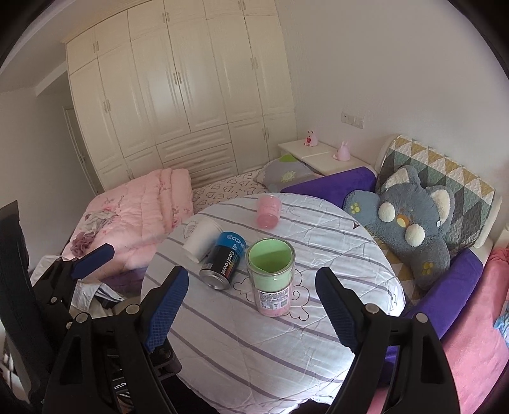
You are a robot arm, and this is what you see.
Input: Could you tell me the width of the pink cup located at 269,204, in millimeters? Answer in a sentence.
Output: Side to side, the width of the pink cup located at 269,204 is about 57 millimeters.
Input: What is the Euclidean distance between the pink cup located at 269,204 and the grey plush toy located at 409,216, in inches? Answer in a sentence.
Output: The direct distance between the pink cup located at 269,204 and the grey plush toy located at 409,216 works out to 24.3 inches.
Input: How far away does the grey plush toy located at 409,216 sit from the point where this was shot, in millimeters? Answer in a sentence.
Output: The range from the camera to the grey plush toy located at 409,216 is 611 millimeters.
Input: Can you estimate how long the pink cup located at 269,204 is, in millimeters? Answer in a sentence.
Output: The maximum extent of the pink cup located at 269,204 is roughly 85 millimeters.
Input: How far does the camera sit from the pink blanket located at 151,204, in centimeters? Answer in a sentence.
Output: In camera coordinates, the pink blanket located at 151,204 has a depth of 107.5 centimeters.
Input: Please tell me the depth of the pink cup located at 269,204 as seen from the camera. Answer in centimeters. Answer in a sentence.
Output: The distance from the camera to the pink cup located at 269,204 is 47.9 centimeters.
